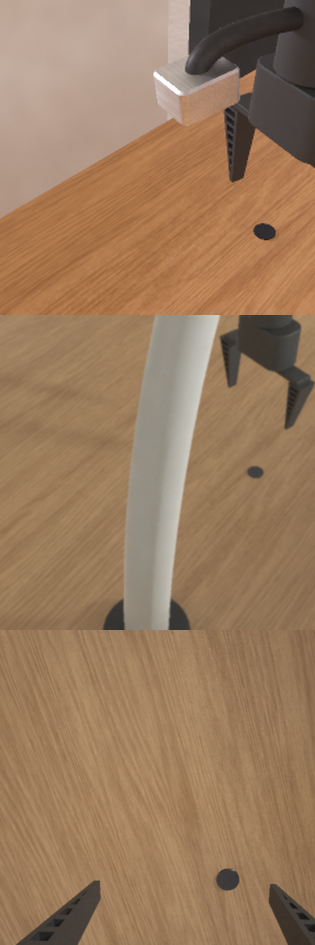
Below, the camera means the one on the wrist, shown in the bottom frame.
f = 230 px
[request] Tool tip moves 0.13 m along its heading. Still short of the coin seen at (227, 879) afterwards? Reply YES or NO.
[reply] NO.
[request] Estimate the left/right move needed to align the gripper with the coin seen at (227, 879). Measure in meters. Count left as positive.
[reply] -0.040
